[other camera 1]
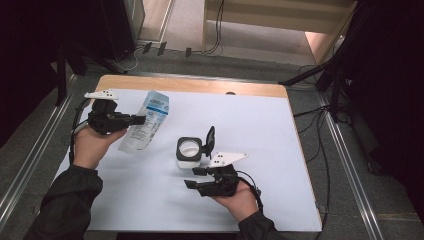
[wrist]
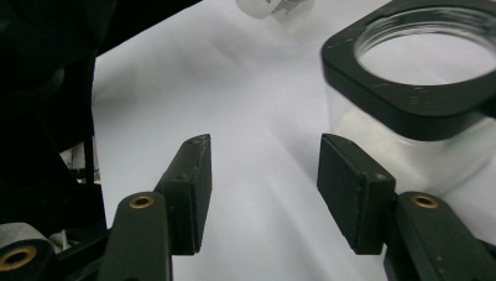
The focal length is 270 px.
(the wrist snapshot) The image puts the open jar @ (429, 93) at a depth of ten centimetres.
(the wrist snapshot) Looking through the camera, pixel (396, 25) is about fourteen centimetres away.
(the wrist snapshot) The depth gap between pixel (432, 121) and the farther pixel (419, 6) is four centimetres.
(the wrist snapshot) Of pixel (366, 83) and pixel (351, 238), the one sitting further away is pixel (366, 83).
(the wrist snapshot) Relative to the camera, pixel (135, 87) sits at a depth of thirty-two centimetres.
